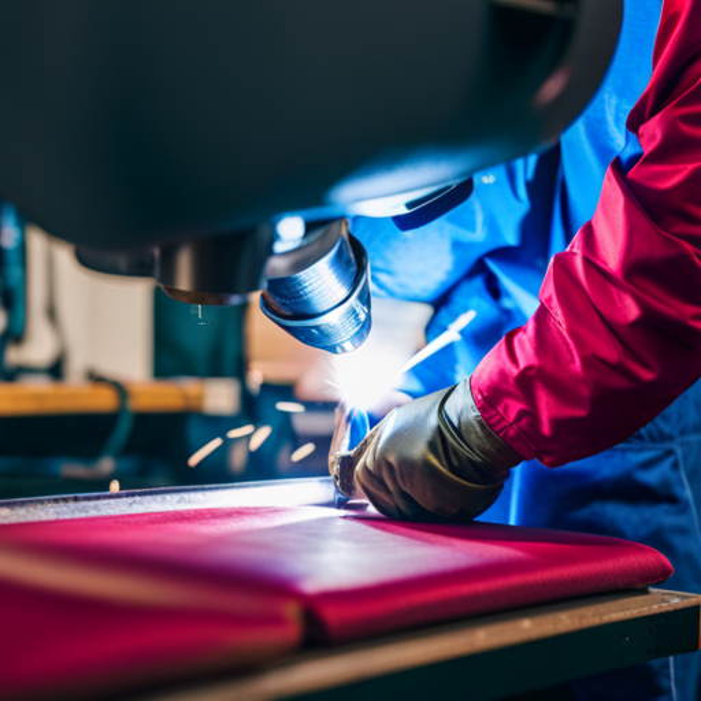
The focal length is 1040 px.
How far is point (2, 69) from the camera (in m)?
0.614
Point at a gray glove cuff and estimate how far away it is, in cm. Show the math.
Pixel: (477, 434)
Endpoints: (448, 392), (504, 478)
Apparent size = √((504 − 448)² + (478 − 392)²) = 103 px
Real size ≈ 9.7 cm
Distance = focal length × real size / apparent size = 1040 × 9.7 / 103 = 97.9 cm
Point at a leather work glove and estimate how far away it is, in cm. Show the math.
Pixel: (431, 460)
Endpoints: (341, 481), (515, 451)
Apparent size = √((515 − 341)² + (481 − 451)²) = 177 px
Real size ≈ 16.9 cm
Distance = focal length × real size / apparent size = 1040 × 16.9 / 177 = 99.3 cm
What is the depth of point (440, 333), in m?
1.364
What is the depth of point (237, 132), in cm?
59.2
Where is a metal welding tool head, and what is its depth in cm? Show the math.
Pixel: (321, 290)
Endpoints: (321, 229), (323, 349)
Apparent size = √((323 − 321)² + (349 − 229)²) = 120 px
Real size ≈ 11.9 cm
Distance = focal length × real size / apparent size = 1040 × 11.9 / 120 = 103.1 cm
